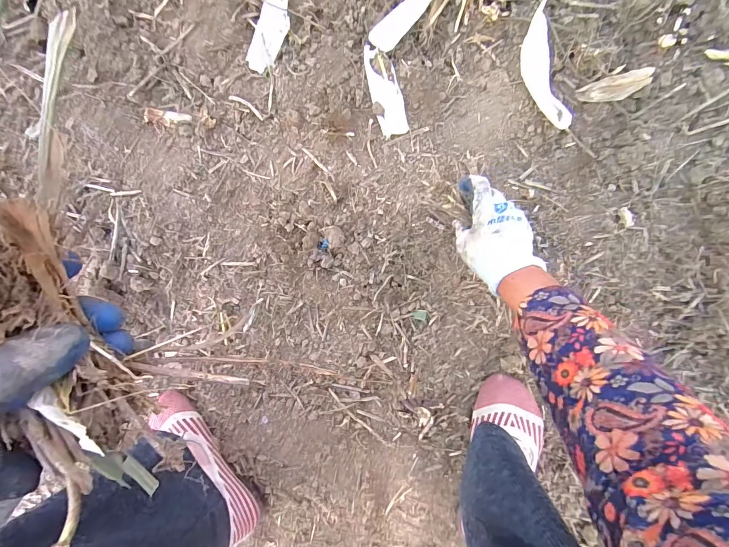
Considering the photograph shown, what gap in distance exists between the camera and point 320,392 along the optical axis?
53.0 centimetres

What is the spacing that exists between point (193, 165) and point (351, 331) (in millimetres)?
326

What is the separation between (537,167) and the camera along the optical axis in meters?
0.47

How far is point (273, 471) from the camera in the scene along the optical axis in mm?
535

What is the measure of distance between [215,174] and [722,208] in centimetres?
66.2

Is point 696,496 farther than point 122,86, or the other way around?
point 122,86

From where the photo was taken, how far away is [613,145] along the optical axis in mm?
458

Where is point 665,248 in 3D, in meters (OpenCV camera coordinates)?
(0.380, -0.032, 0.444)

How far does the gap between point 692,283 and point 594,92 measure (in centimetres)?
26.7

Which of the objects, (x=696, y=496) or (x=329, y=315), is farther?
(x=329, y=315)

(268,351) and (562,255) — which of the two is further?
(268,351)

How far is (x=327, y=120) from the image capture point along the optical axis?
47.0cm

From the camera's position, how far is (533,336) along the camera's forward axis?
31.5cm

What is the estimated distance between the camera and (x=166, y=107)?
50.2 cm

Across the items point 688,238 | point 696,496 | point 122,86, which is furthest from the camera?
point 122,86

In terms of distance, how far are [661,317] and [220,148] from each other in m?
0.63

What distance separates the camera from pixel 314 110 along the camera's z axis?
1.543 ft

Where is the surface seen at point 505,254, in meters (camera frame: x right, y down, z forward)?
(0.148, -0.020, 0.369)

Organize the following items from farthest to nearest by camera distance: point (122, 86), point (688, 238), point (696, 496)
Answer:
point (122, 86) → point (688, 238) → point (696, 496)

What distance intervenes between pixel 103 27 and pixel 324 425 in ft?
2.11

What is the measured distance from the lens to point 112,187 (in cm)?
49.8

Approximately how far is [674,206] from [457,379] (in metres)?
0.36

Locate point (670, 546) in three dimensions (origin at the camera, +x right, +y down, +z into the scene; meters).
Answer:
(0.162, 0.144, 0.186)
